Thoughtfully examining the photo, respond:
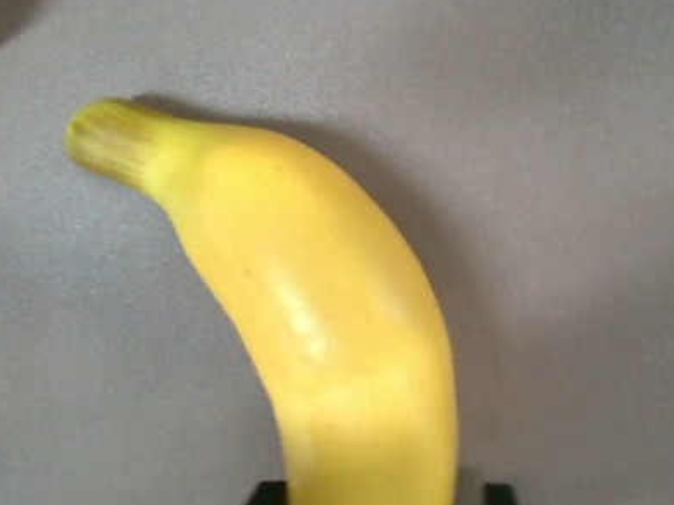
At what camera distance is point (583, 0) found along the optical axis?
135mm

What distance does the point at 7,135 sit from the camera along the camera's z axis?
172mm

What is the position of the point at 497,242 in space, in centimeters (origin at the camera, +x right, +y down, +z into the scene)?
(3.7, -0.2, 15.0)

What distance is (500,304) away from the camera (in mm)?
153

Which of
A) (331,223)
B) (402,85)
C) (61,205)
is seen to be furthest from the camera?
(61,205)

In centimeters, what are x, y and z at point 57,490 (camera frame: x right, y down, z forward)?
(-7.7, 6.7, 19.4)

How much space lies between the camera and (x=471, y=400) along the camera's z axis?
0.524 feet

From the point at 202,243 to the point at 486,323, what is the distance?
0.07 m

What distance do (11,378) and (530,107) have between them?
15.1 centimetres

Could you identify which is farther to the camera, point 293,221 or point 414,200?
point 414,200

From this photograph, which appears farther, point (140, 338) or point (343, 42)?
point (140, 338)

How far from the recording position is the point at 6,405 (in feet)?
0.63

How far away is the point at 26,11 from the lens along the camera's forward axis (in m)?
0.16

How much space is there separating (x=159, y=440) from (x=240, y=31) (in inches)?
4.17

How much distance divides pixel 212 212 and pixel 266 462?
0.08m

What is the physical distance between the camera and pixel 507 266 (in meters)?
0.15

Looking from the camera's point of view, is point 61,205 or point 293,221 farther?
point 61,205

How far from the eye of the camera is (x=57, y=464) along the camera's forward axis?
0.19m

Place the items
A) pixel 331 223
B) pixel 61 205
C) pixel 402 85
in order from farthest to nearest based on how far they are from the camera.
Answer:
pixel 61 205
pixel 402 85
pixel 331 223

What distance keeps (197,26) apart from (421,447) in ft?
0.34

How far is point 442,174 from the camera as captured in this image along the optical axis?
0.491 ft

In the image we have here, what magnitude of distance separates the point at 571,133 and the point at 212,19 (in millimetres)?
83

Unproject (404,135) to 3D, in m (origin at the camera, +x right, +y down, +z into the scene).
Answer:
(0.015, -0.026, 0.150)
